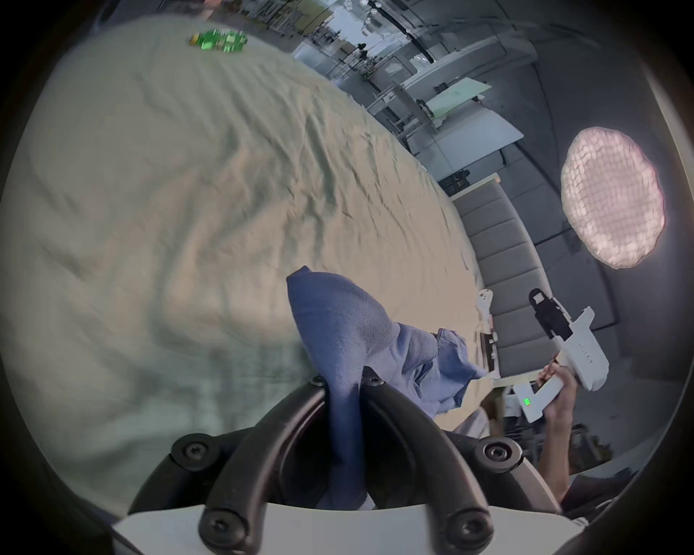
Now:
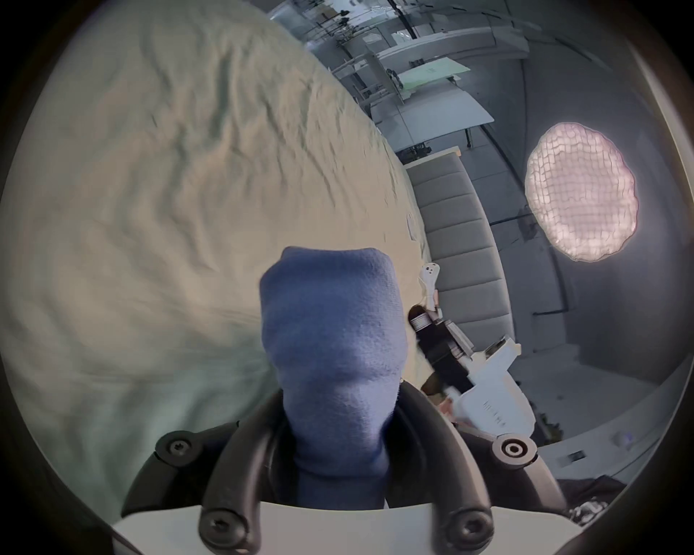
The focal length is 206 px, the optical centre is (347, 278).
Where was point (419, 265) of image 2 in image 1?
[474, 293]
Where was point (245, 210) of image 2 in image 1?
[362, 261]
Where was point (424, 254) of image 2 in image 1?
[478, 282]
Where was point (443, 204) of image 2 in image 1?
[490, 232]
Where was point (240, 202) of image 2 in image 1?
[358, 255]
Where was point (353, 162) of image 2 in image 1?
[415, 208]
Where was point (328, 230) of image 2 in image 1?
[410, 271]
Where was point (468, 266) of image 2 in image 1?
[518, 289]
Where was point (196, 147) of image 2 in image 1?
[323, 212]
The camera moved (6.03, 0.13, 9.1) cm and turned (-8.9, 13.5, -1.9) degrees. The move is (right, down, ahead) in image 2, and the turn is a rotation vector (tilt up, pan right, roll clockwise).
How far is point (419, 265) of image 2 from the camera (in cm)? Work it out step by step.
Match in image 1: (474, 293)
Lens distortion: too large to triangulate
Depth by eye: about 80.0 cm
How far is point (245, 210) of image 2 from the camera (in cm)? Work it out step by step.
Match in image 1: (362, 261)
Lens distortion: too large to triangulate
Depth by eye: about 18.8 cm
